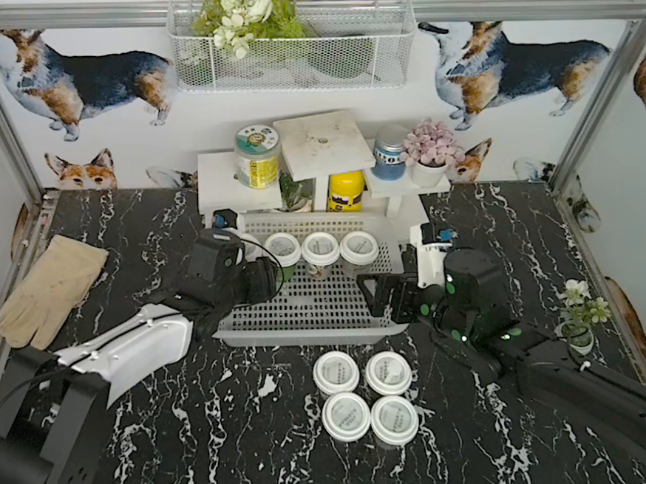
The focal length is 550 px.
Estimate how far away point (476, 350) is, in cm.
65.4
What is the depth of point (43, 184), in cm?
125.6
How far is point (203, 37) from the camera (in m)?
0.856
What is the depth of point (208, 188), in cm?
102.8
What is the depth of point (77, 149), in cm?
118.6
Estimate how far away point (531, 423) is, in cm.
89.8
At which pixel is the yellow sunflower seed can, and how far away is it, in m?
(259, 144), 0.967 m
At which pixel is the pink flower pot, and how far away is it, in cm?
(429, 150), 94.2 cm
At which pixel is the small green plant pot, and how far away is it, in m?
(296, 194), 1.119 m
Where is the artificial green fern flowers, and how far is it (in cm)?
(256, 4), 78.2 cm
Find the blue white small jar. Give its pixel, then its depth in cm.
(389, 165), 100.0 cm
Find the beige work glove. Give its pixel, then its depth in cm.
(63, 277), 108.5 cm
